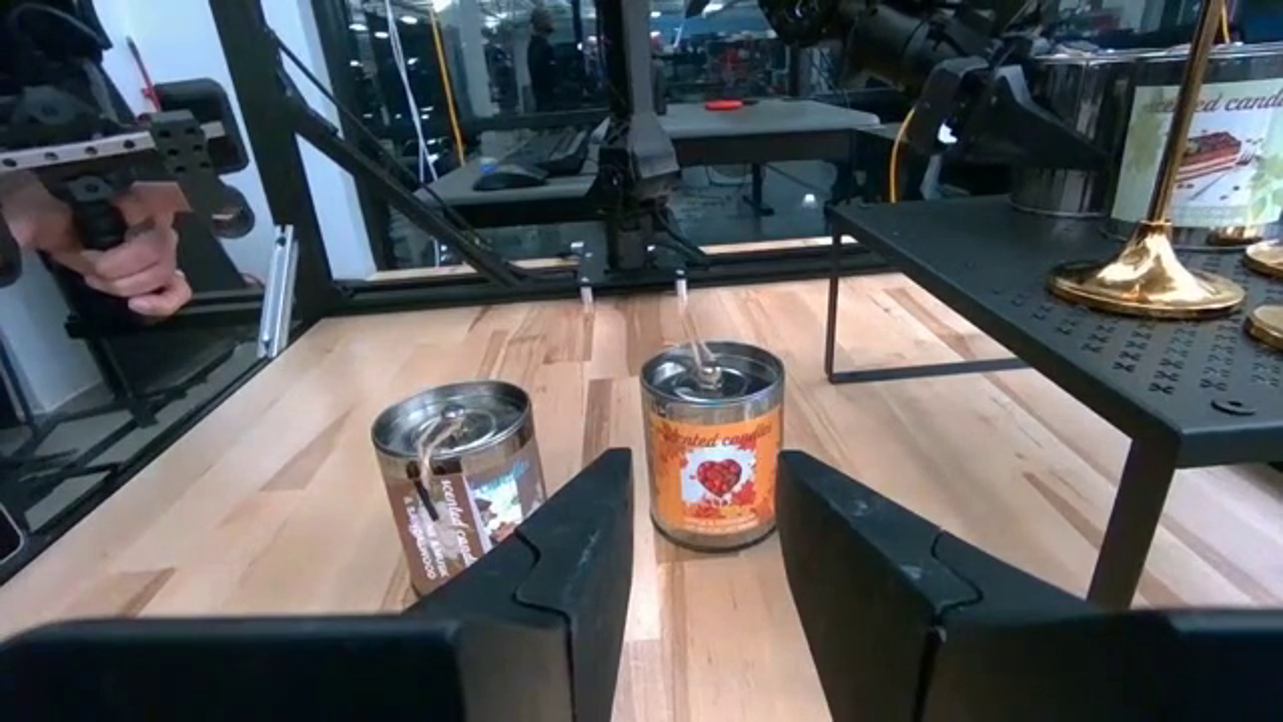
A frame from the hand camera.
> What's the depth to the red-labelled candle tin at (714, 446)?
approximately 0.325m
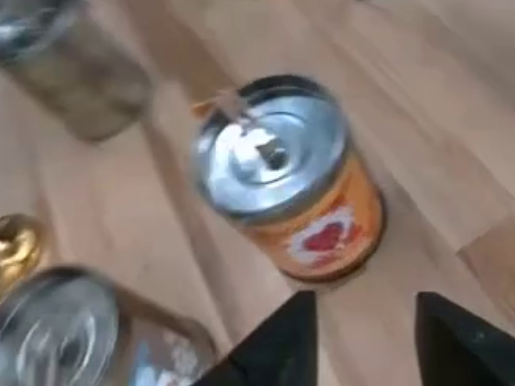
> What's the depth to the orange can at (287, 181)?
approximately 0.221m
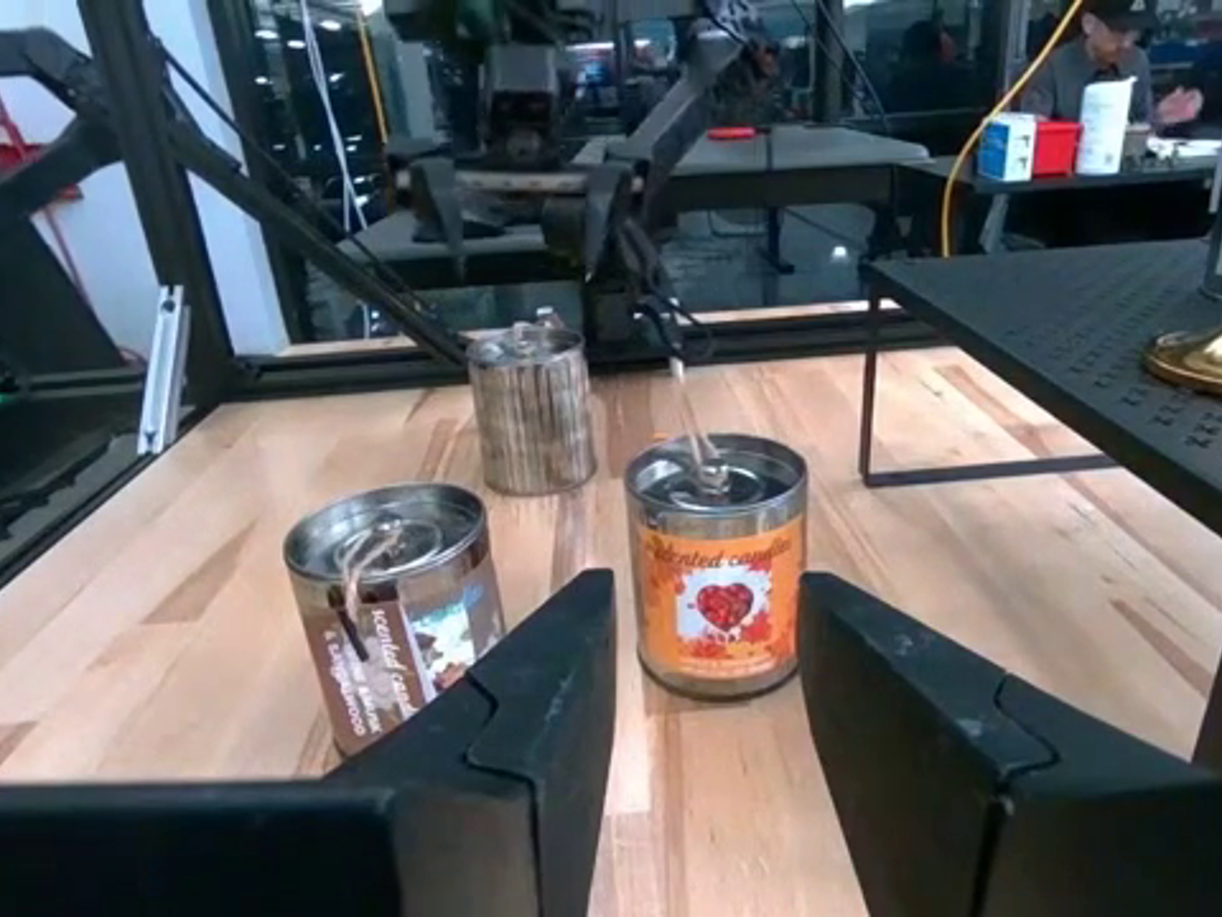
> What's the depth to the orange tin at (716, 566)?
approximately 0.325m
